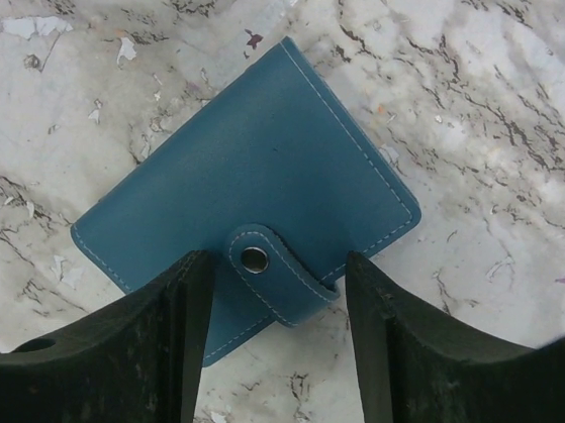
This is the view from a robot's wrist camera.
The z-distance from the camera to the point at (163, 106) is 16 cm.
Judging by eye, the point at (278, 23) is 15 cm from the camera.
The camera sees the point at (456, 66) at a depth of 14 cm.
The depth offset of the point at (13, 151) relative to the point at (555, 131) is 3 cm.
The point at (364, 176) sits 14 cm from the camera.
Along the camera's viewing axis, the point at (48, 143) is 17 cm out.
